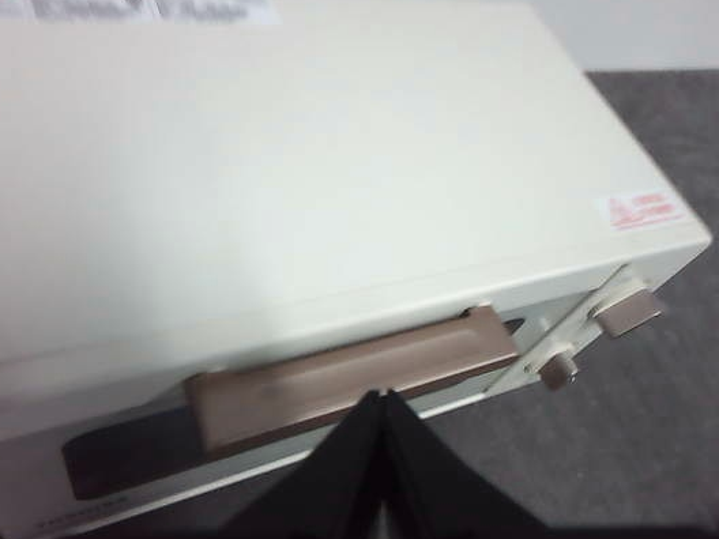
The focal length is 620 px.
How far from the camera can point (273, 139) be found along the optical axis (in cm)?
26.9

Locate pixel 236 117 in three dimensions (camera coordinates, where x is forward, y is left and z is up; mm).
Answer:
(270, 53, 65)

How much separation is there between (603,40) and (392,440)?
79.8 centimetres

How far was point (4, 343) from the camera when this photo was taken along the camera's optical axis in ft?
0.619

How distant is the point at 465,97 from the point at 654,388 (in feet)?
1.112

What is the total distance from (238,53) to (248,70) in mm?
11

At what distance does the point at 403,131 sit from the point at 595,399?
0.317 meters

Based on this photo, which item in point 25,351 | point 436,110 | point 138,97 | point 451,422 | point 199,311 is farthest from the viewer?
point 451,422

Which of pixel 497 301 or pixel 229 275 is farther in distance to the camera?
pixel 497 301

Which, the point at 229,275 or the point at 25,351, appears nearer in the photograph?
the point at 25,351

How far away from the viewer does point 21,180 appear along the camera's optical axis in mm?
223

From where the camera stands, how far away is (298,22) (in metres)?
0.324

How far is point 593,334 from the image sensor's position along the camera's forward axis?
39.1cm

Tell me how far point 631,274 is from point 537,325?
0.057 m

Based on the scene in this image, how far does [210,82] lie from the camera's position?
0.278m

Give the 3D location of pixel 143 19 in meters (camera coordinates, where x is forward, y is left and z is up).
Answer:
(0.290, 0.098, 0.114)

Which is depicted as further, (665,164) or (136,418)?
(665,164)

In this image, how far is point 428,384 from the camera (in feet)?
0.788

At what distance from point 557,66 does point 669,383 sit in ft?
1.026

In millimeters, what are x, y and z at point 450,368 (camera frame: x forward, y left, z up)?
(245, -36, -40)

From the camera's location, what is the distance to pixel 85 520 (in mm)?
324

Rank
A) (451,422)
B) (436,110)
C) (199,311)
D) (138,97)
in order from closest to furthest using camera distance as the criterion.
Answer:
(199,311) → (138,97) → (436,110) → (451,422)

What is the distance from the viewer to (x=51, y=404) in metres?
0.192
